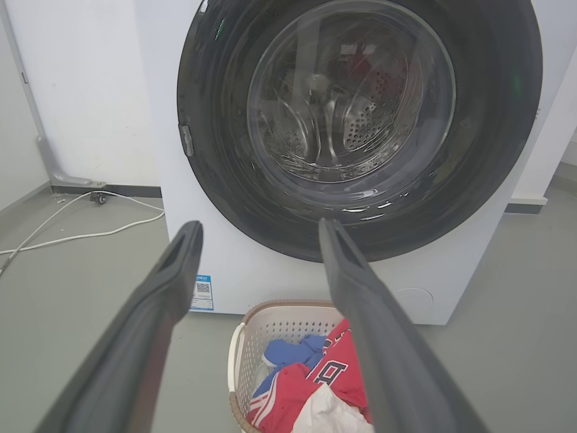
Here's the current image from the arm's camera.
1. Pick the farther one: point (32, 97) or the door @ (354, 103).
point (32, 97)
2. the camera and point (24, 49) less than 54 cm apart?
nope
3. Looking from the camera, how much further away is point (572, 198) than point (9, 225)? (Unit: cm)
39.7 cm
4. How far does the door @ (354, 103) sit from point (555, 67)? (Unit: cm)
27.7 cm
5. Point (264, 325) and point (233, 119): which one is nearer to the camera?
point (233, 119)
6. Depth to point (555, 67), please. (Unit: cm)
40.3 cm
